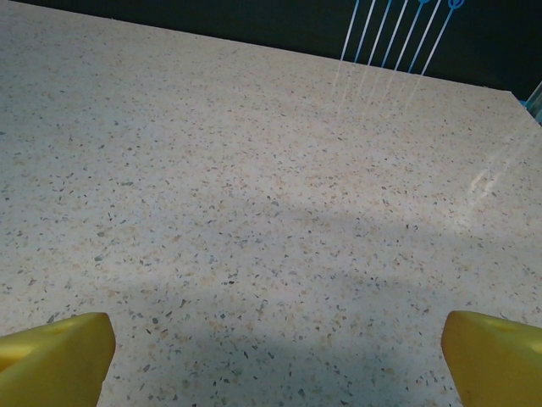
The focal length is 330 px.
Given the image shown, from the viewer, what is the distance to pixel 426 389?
0.158 metres

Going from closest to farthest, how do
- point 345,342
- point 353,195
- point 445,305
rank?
point 345,342, point 445,305, point 353,195

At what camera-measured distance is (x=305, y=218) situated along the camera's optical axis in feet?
0.737

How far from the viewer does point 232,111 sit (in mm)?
305

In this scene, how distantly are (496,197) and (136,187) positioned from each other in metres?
0.281

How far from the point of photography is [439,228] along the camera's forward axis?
23.6cm

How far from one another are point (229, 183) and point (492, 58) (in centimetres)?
39.6

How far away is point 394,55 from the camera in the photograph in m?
0.424

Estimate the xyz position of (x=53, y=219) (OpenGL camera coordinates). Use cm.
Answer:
(-13.0, -0.7, -19.5)

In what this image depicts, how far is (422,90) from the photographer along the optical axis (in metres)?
0.397

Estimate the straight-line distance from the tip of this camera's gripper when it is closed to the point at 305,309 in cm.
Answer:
8.9

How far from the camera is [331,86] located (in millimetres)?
370

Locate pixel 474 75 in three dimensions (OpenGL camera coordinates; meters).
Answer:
(0.267, 0.174, -0.433)

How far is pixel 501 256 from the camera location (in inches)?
8.89

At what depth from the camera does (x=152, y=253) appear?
0.189 m

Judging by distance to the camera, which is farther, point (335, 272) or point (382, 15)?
point (382, 15)

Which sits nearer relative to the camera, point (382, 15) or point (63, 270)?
point (63, 270)

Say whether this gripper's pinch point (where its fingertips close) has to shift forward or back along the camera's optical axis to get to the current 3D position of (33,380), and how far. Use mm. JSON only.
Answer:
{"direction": "back", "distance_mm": 28}

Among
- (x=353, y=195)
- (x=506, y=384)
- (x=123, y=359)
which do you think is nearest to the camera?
(x=506, y=384)

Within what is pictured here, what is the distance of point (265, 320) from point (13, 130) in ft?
0.767

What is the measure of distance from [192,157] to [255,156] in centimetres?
4.9

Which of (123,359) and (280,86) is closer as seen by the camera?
(123,359)

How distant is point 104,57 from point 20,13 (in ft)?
0.486

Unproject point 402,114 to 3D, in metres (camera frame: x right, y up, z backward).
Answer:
(0.137, 0.097, -0.348)

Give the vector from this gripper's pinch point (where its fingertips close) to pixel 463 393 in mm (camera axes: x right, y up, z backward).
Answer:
(48, -14, 8)

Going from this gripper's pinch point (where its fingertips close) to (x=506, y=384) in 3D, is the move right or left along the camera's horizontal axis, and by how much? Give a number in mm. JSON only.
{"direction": "right", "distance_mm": 48}

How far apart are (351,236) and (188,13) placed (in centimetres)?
36.3
